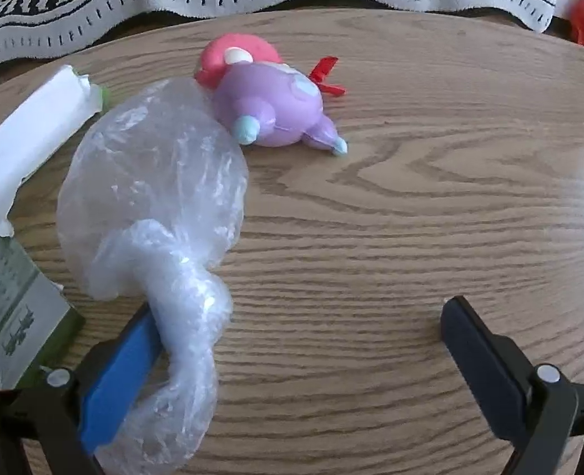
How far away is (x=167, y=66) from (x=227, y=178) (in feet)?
0.513

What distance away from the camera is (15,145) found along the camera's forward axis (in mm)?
135

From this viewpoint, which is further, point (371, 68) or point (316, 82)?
point (371, 68)

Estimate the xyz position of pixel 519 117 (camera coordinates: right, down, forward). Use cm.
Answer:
(14.6, -7.5, 17.4)

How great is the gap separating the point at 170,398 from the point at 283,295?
2.18 inches

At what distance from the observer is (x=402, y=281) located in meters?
0.125

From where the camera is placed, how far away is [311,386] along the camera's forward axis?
0.107 metres

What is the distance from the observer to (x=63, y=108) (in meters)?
0.152

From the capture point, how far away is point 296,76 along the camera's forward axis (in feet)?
0.454

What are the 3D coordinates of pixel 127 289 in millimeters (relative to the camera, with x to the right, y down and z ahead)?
(-58, 19, 109)

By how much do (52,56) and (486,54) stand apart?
2.902 feet

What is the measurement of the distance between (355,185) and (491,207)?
2.63 inches

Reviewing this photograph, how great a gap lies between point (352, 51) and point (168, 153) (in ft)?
0.543

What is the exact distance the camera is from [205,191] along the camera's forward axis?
116mm

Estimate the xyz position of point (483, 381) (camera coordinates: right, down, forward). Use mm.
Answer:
(51, 40, 76)

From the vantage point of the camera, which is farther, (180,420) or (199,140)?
(199,140)

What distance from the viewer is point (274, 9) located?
59.6cm

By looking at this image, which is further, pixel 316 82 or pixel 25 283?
pixel 316 82

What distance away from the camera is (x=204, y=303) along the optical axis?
101mm

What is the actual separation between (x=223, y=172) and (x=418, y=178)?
90mm

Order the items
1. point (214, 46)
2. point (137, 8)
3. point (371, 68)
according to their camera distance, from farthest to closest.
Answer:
point (137, 8) → point (371, 68) → point (214, 46)

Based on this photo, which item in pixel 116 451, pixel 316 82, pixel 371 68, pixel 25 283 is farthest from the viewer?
pixel 371 68

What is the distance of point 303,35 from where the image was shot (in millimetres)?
229
